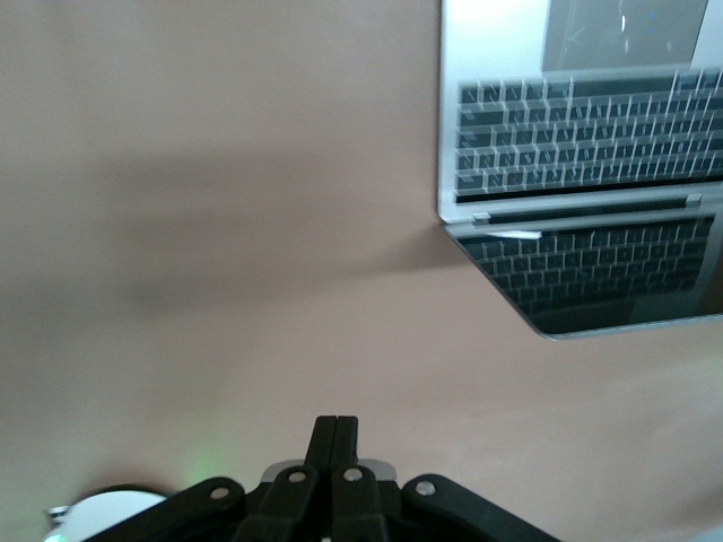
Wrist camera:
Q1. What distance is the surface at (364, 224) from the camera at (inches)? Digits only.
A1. 16.1

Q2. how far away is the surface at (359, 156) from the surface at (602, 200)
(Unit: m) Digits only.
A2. 0.244

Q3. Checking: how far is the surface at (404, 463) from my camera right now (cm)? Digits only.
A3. 56.3

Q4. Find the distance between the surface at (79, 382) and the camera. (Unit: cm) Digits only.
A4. 44.9

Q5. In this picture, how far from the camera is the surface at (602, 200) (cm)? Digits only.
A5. 42.6

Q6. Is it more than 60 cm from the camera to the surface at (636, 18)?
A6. no

